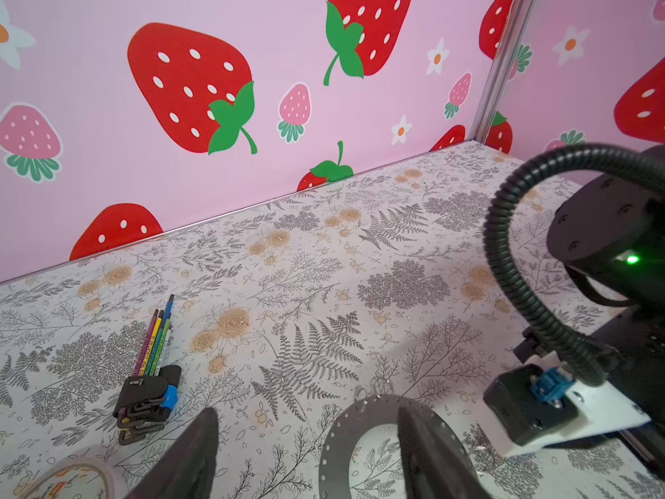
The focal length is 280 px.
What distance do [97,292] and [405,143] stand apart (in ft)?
2.30

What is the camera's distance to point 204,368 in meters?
0.31

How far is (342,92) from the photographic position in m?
0.57

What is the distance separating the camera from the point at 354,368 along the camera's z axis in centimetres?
32.0

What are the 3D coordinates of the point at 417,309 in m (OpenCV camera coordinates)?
(0.113, 0.076, 0.383)

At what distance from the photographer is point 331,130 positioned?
0.60 metres

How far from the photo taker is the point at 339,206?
0.56 meters

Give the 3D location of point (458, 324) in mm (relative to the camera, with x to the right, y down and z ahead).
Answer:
(159, 91, 368)

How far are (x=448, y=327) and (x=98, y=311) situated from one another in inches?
18.74

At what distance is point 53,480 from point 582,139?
981 mm

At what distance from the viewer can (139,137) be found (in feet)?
1.40

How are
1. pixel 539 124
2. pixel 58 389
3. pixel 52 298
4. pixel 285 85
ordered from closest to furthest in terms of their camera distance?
pixel 58 389 → pixel 52 298 → pixel 285 85 → pixel 539 124

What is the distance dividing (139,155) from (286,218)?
0.26 m

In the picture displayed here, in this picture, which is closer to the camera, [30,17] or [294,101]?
[30,17]

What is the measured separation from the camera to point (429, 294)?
401 mm

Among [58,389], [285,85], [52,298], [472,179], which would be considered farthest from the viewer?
[472,179]

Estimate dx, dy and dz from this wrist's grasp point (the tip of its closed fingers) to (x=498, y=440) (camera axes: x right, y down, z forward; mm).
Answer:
(110, 55, 84)

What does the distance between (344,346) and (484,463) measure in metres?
0.16

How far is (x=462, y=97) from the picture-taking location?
0.75 metres

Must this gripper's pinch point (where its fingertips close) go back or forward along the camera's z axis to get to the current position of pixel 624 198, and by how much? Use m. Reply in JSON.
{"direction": "forward", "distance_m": 0.073}

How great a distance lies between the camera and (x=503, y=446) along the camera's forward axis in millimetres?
172

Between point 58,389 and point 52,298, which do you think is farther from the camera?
point 52,298

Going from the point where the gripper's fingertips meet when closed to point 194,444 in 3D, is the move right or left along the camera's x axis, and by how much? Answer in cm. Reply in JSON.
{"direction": "left", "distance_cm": 2.9}

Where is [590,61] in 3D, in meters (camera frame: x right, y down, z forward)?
(0.505, -0.345, 0.614)

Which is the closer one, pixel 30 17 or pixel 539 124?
pixel 30 17

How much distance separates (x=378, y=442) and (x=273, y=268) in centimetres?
26.0

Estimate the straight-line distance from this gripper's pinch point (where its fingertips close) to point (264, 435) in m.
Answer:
0.22
